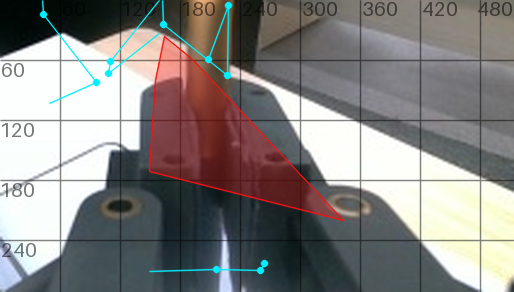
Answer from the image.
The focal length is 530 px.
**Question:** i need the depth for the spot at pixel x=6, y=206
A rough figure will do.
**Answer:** Somewhere near 7 inches.

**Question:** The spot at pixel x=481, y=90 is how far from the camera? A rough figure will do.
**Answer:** About 67 inches from the camera.

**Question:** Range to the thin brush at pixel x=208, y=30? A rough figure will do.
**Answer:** The depth is 3 inches.

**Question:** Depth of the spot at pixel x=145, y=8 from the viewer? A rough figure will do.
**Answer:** 42 inches or so.

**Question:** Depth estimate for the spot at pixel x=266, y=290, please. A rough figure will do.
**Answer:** I'd estimate 3 inches.

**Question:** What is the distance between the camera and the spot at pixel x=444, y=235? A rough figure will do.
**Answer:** It's about 13 inches away.

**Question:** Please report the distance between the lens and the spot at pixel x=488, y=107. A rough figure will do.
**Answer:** It's 64 inches away.

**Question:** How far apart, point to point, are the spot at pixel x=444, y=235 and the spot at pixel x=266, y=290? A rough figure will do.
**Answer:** Roughly 11 inches.

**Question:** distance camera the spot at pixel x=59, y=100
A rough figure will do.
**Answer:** Its depth is about 17 inches.

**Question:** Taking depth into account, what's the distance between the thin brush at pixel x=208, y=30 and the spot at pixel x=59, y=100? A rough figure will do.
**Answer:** 15 inches or so.

